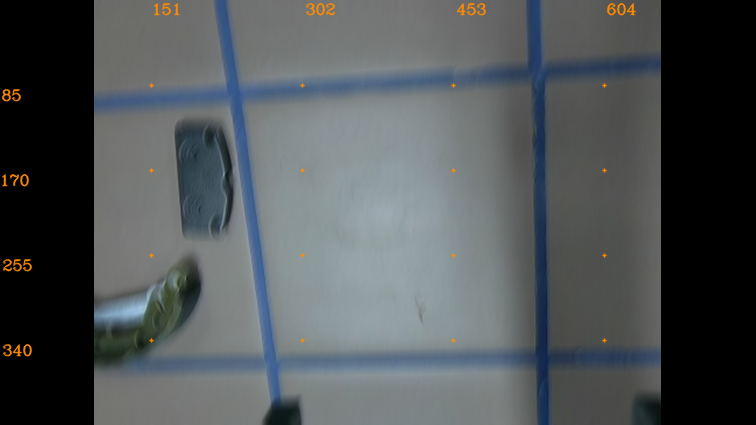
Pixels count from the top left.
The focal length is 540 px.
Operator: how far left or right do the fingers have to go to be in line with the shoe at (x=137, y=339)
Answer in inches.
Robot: left by 10 inches
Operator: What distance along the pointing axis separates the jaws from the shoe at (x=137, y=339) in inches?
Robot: 12 inches
